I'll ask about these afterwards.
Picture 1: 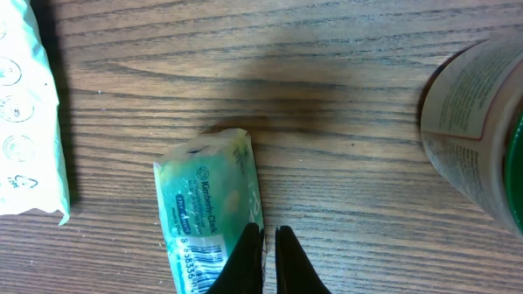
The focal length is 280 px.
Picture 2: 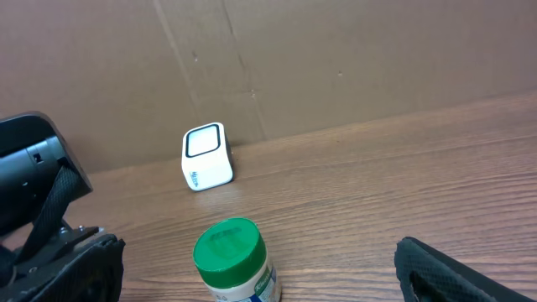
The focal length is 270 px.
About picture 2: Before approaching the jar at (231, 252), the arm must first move 0.03 meters to the left and 0.11 meters down.
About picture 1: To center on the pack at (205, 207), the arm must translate left.
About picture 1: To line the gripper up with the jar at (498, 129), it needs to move 0.06 meters to the right.
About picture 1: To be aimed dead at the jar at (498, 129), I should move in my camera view up.
